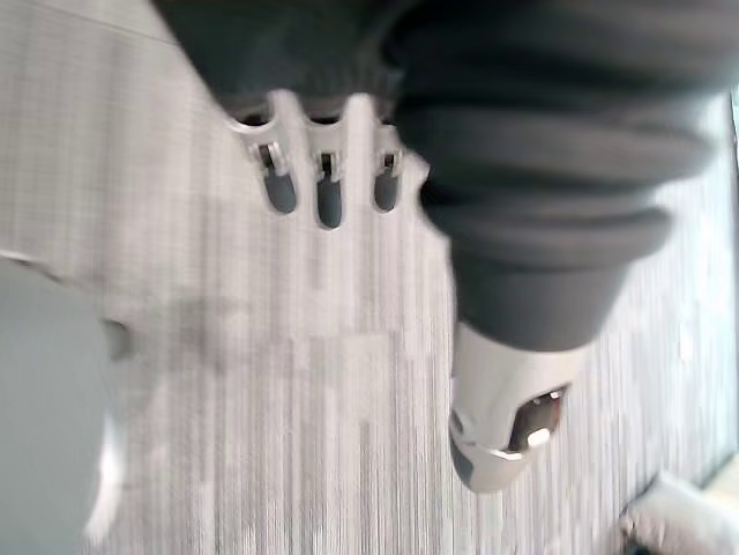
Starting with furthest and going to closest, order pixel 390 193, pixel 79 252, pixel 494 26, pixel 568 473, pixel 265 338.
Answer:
pixel 568 473 → pixel 265 338 → pixel 79 252 → pixel 390 193 → pixel 494 26

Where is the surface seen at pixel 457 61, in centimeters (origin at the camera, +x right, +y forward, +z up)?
(1.2, 5.3, 3.4)

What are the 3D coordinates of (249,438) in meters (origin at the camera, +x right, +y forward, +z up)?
(-0.207, 0.566, -0.246)

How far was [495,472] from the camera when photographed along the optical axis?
9.3 centimetres

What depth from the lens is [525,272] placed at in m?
0.064

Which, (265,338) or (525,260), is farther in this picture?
(265,338)

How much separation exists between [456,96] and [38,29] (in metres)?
0.635

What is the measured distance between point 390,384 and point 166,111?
0.605 m

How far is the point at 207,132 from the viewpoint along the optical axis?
535mm

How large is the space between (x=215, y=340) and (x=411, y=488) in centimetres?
52.9

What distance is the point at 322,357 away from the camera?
2.107 feet

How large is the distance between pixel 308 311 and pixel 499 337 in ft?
1.889

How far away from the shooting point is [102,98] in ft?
1.514

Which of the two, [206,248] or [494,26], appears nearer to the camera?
[494,26]

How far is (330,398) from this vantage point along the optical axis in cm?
65.1

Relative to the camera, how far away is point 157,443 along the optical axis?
493 mm

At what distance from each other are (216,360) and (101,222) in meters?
0.240

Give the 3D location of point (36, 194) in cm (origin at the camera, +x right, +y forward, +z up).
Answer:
(-41.5, 42.3, 11.1)

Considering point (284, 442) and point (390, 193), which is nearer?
point (390, 193)

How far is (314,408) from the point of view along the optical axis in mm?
632

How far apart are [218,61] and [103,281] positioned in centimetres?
49.4

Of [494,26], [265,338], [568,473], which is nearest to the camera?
[494,26]

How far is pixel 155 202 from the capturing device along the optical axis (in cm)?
49.6
